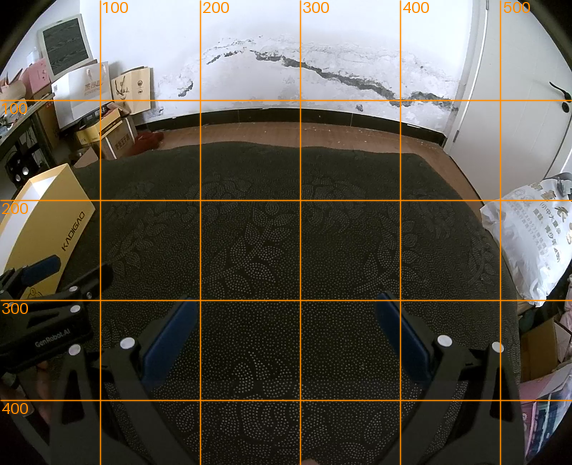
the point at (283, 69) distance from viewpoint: 110 cm.
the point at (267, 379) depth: 16 cm.
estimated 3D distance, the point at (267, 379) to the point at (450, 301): 22 cm.
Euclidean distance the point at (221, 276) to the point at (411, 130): 172 cm.
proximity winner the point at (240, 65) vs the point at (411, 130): The point at (240, 65).
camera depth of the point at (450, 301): 20 cm.
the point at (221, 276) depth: 22 cm.
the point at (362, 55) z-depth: 98 cm.
